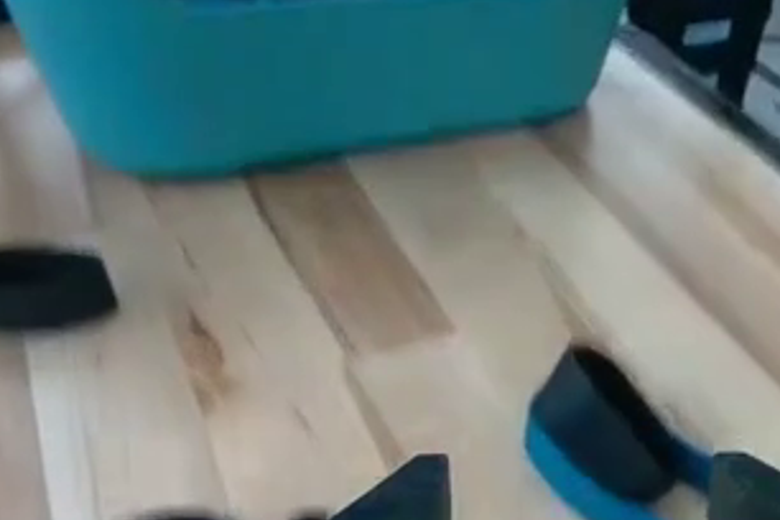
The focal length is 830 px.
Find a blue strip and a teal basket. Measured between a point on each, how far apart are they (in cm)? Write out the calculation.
Blue strip: pixel (620, 518), depth ≈ 22.8 cm
Teal basket: pixel (207, 87), depth ≈ 30.4 cm
Offset in the image plane ≈ 20.2 cm
Depth offset = 30.4 − 22.8 = 7.6 cm
Straight-line distance = √(offset in the image plane² + depth offset²) = √(20.2² + 7.6²) = 21.6 cm
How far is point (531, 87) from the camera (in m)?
0.37
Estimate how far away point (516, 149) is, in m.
0.38
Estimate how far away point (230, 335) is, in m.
0.28
